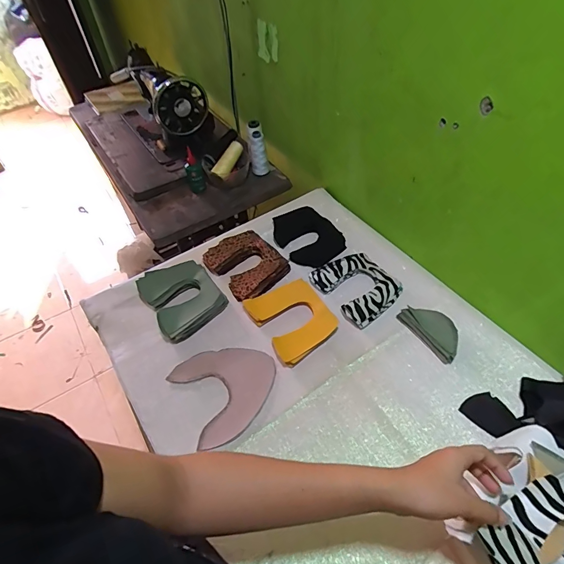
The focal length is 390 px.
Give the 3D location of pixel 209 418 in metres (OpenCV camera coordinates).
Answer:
(-0.115, 0.217, 0.614)

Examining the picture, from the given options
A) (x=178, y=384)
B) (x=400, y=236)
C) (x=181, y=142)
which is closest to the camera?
(x=178, y=384)

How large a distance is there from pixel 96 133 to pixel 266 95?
59.7 centimetres

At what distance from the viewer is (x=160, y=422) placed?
0.610 metres

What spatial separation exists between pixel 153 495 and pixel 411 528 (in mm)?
353

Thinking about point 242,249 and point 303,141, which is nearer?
point 242,249

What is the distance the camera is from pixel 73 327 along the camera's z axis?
1.702m

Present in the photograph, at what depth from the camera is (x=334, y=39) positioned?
0.760 metres

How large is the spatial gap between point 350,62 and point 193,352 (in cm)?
62.4

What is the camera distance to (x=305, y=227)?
88.0 centimetres

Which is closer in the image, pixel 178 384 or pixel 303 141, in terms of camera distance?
pixel 178 384

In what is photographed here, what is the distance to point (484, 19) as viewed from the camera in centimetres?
49.4

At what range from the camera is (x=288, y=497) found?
1.175 ft

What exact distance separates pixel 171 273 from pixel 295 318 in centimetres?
27.1

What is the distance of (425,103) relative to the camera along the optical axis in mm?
634

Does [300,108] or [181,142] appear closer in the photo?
[300,108]

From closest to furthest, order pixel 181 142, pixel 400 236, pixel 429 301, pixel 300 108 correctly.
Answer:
pixel 429 301 → pixel 400 236 → pixel 300 108 → pixel 181 142

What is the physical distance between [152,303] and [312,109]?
573 mm

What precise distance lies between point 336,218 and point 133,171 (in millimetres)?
614

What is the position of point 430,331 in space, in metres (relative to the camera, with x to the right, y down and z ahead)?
(0.260, 0.087, 0.677)

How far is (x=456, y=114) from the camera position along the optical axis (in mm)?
582

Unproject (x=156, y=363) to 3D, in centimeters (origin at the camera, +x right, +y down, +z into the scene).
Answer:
(-22.3, 14.4, 68.4)

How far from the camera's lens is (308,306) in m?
0.733
